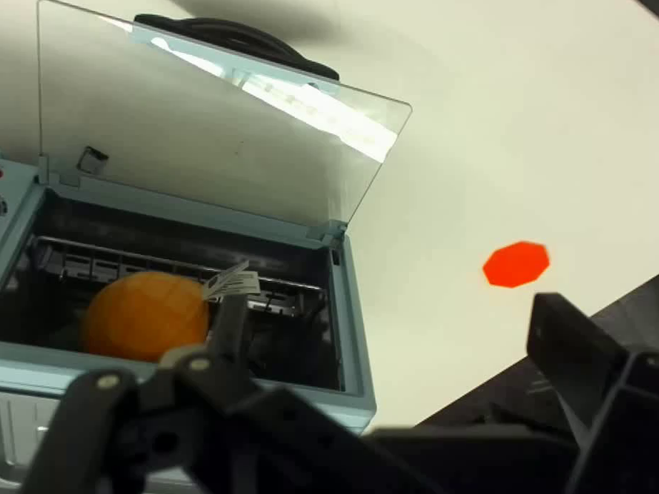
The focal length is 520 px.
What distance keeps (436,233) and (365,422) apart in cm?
22.7

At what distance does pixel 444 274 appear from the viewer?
56.4 centimetres

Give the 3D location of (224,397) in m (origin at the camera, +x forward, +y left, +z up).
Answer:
(0.100, 0.020, -0.029)

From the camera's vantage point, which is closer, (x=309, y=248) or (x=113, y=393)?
(x=113, y=393)

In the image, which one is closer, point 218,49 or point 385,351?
point 218,49

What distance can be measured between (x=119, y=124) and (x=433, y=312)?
0.391m

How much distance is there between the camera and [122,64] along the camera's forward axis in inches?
14.42

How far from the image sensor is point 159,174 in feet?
1.435

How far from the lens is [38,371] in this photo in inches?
11.18

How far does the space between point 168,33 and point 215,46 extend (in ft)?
0.095

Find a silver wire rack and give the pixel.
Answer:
(287, 283)

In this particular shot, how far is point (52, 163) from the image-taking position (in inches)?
14.86

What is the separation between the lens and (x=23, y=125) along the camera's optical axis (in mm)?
398

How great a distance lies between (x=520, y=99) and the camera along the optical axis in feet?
1.380

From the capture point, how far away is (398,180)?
0.469m

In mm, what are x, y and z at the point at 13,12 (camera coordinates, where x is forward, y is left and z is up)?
(338, 214, 159)

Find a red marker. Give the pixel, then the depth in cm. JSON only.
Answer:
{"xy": [516, 264], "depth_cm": 55.8}

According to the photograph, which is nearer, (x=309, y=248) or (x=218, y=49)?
(x=218, y=49)

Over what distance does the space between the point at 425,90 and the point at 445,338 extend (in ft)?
1.101
